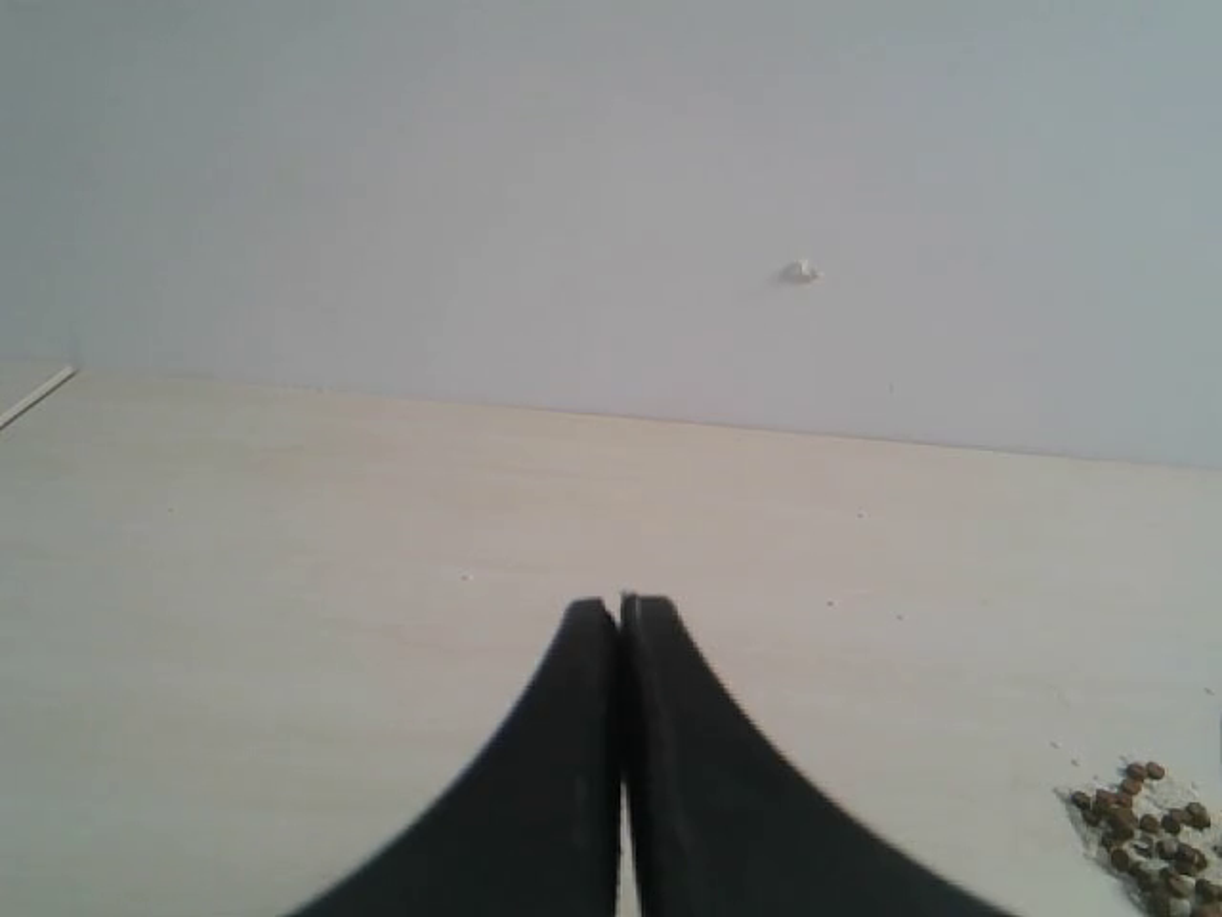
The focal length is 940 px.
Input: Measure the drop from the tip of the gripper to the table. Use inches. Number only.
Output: 8.8
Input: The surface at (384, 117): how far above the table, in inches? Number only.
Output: 8.3
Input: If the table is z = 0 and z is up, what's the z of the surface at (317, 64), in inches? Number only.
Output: 9.5
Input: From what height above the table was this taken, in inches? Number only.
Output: 11.8
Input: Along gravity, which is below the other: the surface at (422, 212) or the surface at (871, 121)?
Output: surface at (422, 212)
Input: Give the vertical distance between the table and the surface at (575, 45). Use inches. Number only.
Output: 10.6
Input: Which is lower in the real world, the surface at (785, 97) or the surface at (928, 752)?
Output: surface at (928, 752)
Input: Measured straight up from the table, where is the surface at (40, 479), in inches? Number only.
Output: 0.0
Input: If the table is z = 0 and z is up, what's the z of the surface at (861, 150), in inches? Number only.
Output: 8.6
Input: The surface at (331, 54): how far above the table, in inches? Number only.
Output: 9.7
